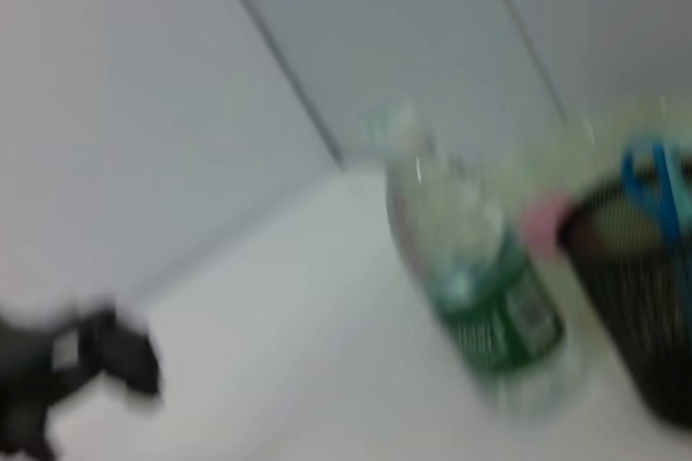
Between the scissors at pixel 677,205 and the bottle at pixel 463,251, which would min() with key set to pixel x return, the bottle at pixel 463,251 or the scissors? -> the bottle
If a cloth is pulled across the picture starting from the left edge, which gets covered first: the bottle at pixel 463,251 or the scissors? -> the bottle
